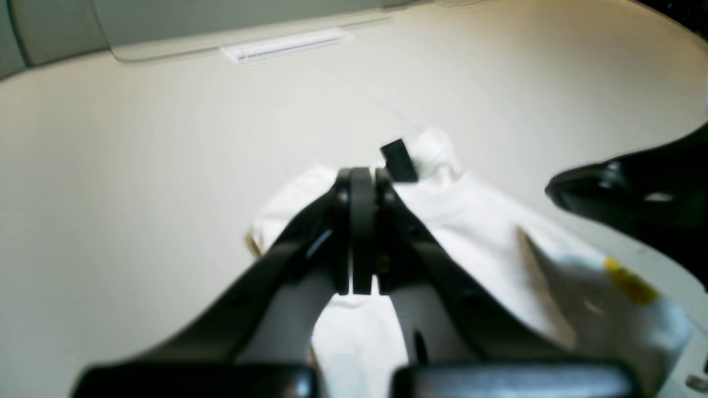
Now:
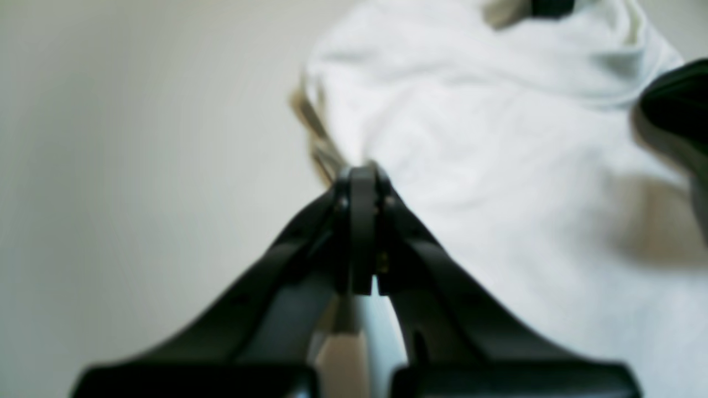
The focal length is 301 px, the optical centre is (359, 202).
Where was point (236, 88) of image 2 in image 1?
[210, 222]
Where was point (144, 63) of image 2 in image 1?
[146, 209]
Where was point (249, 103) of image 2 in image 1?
[218, 232]
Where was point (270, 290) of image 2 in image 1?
on the gripper
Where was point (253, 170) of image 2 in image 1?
[219, 282]
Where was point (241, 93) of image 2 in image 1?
[213, 225]
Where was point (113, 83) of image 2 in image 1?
[124, 226]
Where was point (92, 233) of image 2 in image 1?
[107, 338]
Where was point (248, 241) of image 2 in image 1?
hidden
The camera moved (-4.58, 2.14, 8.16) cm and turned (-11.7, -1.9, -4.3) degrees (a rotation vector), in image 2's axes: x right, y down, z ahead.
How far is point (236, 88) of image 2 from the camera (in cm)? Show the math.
In image 1: (210, 222)
Lens distortion: small
With the camera's turn undone = (210, 222) rotated by (11.7, 1.9, 4.3) degrees = (222, 150)
Shift in y = 150 - 88 = 62 px
Pixels from centre = 150 - 202 = -52 px
Depth = (focal length * move down - pixels from centre * move ahead) / shift = (301 * 2.14 - (-52) * 8.16) / 62 = (644.14 - (-424.32)) / 62 = 1068.46 / 62 = 17.2 cm
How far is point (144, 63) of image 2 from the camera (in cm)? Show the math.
In image 1: (146, 209)
Lens distortion: small
With the camera's turn undone = (146, 209) rotated by (11.7, 1.9, 4.3) degrees = (159, 132)
Shift in y = 132 - 63 = 69 px
Pixels from centre = 132 - 202 = -70 px
Depth = (focal length * move down - pixels from centre * move ahead) / shift = (301 * 2.14 - (-70) * 8.16) / 69 = (644.14 - (-571.2)) / 69 = 1215.34 / 69 = 17.6 cm
